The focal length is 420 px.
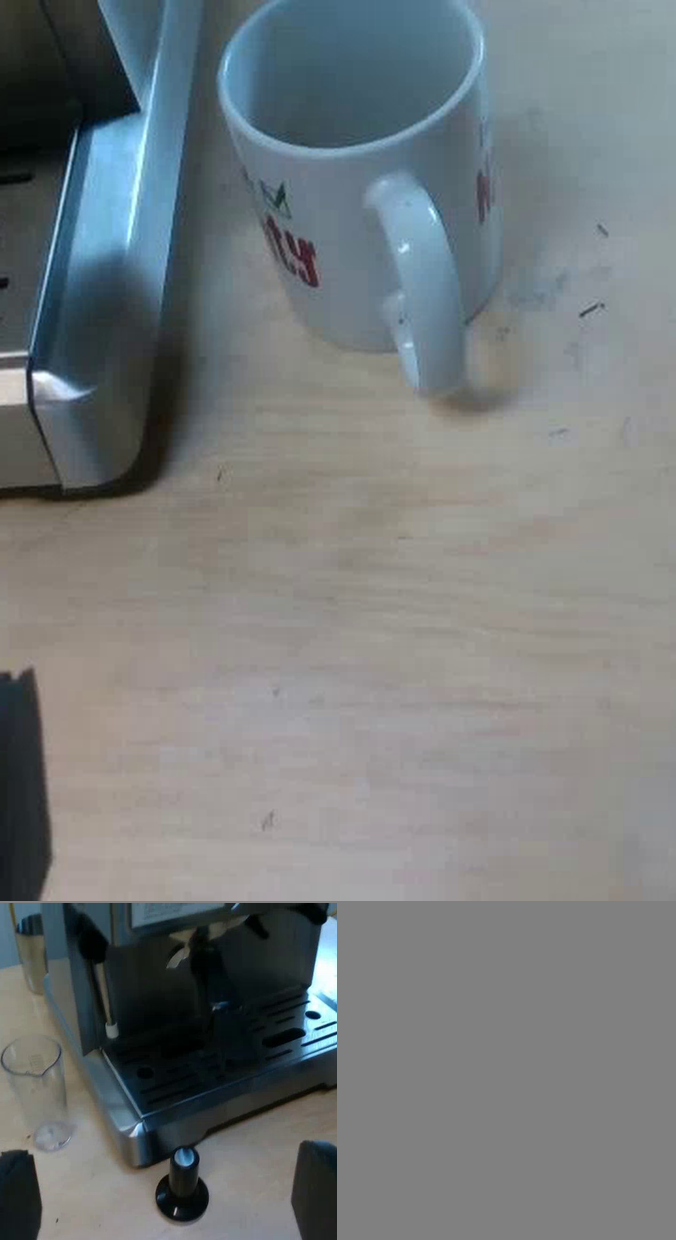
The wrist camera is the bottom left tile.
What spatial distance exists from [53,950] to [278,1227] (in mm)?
352

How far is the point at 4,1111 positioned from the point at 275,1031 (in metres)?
0.319

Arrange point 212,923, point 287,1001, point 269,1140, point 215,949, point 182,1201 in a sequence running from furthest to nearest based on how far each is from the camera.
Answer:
point 287,1001
point 269,1140
point 182,1201
point 215,949
point 212,923

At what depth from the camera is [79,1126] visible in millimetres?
458

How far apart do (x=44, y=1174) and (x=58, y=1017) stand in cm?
19.9

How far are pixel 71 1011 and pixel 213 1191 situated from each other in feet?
0.778

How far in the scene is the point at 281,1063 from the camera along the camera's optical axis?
0.457m

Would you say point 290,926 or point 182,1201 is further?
point 290,926

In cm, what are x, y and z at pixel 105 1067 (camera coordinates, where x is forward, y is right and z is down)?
(45.1, -6.8, -0.4)

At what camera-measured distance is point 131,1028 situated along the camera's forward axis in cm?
46.3

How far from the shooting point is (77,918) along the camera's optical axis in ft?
1.234

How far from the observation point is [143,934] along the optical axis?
0.283 meters

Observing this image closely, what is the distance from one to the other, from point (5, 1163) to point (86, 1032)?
361mm

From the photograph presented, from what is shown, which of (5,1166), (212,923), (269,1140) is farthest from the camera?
(269,1140)

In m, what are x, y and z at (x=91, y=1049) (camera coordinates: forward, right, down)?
(0.469, -0.085, -0.024)

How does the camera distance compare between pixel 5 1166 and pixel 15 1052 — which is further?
pixel 15 1052

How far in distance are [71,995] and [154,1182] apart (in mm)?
205

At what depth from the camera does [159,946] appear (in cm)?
41.3

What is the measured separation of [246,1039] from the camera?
0.266 metres

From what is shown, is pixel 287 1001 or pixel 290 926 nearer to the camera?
pixel 290 926

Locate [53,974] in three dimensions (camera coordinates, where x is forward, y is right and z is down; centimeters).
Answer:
(49.1, -13.2, -11.2)

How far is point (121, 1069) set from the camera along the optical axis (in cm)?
44.6

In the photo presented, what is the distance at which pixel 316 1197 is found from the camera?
106 mm
